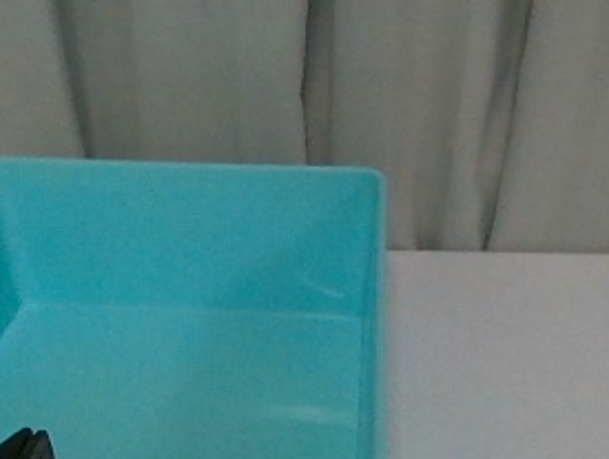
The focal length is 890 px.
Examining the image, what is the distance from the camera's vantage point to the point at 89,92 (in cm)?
53.2

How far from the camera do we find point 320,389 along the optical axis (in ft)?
1.65

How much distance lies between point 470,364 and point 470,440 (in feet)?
0.25

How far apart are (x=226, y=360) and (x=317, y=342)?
0.06 metres

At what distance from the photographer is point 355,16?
0.49 m

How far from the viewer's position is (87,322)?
55.2 cm

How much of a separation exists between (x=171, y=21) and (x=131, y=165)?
83mm

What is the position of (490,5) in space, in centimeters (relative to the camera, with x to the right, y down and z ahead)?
(10.2, -12.2, 48.5)

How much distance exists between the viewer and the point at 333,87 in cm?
51.8

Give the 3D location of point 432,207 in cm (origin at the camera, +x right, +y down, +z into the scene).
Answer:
(8.1, -1.4, 56.1)

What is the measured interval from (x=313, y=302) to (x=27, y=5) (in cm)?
23.7

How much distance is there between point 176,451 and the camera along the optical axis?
1.485ft

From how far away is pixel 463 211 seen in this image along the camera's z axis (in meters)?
0.56

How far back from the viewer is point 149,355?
1.718 ft

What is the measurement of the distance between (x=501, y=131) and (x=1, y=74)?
29.5cm

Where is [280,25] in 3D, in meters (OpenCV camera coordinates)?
(-0.013, -0.112, 0.489)

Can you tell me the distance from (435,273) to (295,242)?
0.14m

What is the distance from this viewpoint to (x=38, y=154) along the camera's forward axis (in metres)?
0.54
